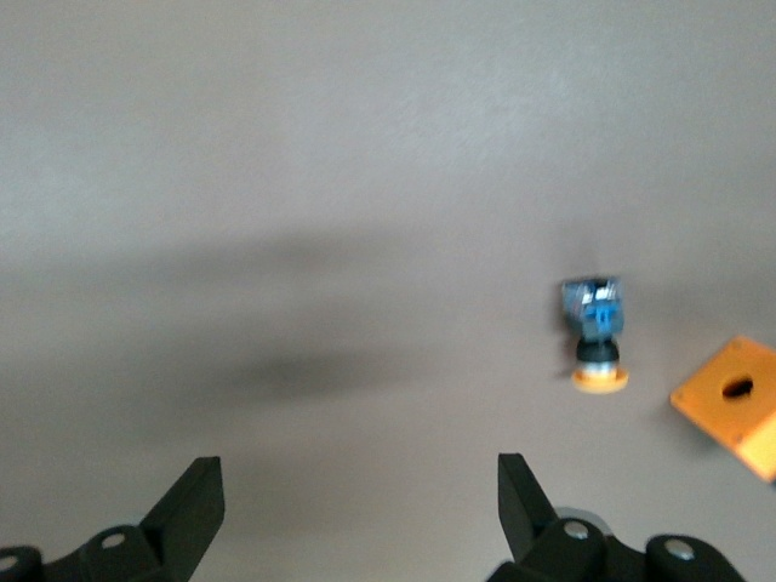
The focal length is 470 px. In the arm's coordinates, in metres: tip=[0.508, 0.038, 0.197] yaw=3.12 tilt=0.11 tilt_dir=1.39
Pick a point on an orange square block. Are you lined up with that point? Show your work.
Orange square block: pixel (732, 403)
Going straight down, the gripper lands at: (378, 314)
Offset right in the picture ~ 0.247 m
Offset up in the picture ~ -0.057 m
Picture right, in the arm's axes = (cos(yaw), sin(yaw)) = (cos(3.12), sin(3.12)) = (-1.000, 0.022)
Picture up, in the arm's axes = (-sin(yaw), cos(yaw)) = (-0.022, -1.000)
Move = offset right * picture right + offset up * picture up = 0.247 * (-1.000, 0.022) + (-0.057) * (-0.022, -1.000) = (-0.246, 0.062) m
Target = tip + move = (0.508, 0.038) + (-0.246, 0.062) = (0.262, 0.100) m
Distance to move = sqrt((-0.246)**2 + 0.062**2) = 0.254 m
Lined up (within 0.02 m)? 0.254 >= 0.02, so no
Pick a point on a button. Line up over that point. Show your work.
Button: pixel (594, 337)
Going straight down, the gripper lands at: (378, 314)
Offset right in the picture ~ 0.151 m
Offset up in the picture ~ -0.011 m
Picture right, in the arm's axes = (cos(yaw), sin(yaw)) = (cos(3.12), sin(3.12)) = (-1.000, 0.022)
Picture up, in the arm's axes = (-sin(yaw), cos(yaw)) = (-0.022, -1.000)
Move = offset right * picture right + offset up * picture up = 0.151 * (-1.000, 0.022) + (-0.011) * (-0.022, -1.000) = (-0.151, 0.014) m
Target = tip + move = (0.508, 0.038) + (-0.151, 0.014) = (0.357, 0.052) m
Distance to move = sqrt((-0.151)**2 + 0.014**2) = 0.152 m
Lined up already (within 0.02 m)? 0.152 >= 0.02, so no
